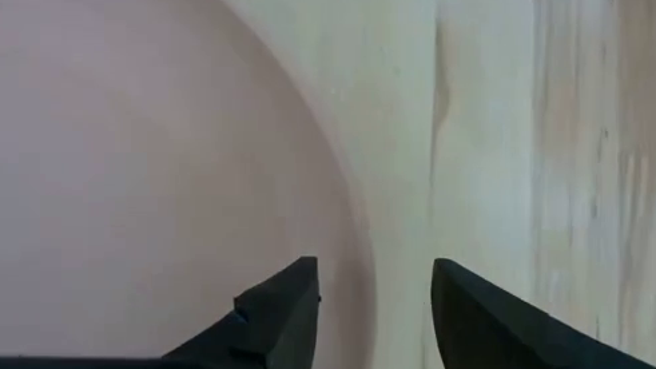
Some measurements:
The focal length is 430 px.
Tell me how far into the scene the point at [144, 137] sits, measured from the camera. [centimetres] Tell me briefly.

Around 12.6cm.

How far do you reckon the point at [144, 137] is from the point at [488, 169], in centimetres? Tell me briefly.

Looks like 11.8cm.

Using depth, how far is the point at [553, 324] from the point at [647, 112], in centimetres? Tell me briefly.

About 16.7cm apart.

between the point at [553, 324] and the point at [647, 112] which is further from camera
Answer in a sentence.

The point at [647, 112] is the more distant one.

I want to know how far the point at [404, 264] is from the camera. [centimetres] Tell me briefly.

Roughly 14.5cm.

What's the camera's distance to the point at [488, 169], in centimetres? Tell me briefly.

Close to 16.1cm.

